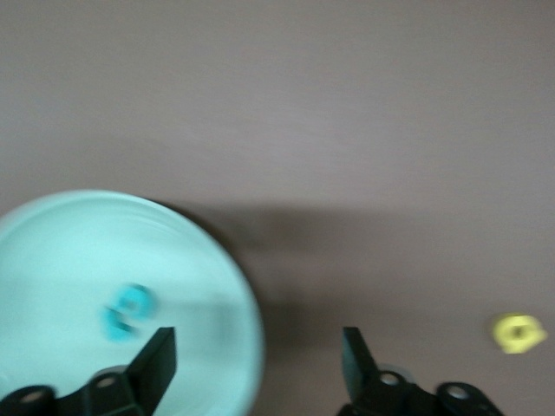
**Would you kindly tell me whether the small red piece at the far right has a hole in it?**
That piece is yellow, not red.

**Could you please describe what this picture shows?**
A robot's black gripper jaws are above a plain greyish surface with a pale teal plate holding small blue pieces, and a small yellow piece lies off to the right.

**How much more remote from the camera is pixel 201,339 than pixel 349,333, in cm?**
9

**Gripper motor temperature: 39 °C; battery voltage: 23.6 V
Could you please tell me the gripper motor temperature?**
The gripper motor temperature is 39 °C.

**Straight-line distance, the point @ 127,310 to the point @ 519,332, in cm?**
27

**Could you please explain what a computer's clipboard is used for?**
It temporarily holds copied or cut data so that it can be pasted elsewhere.

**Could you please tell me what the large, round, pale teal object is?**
A plate or shallow dish

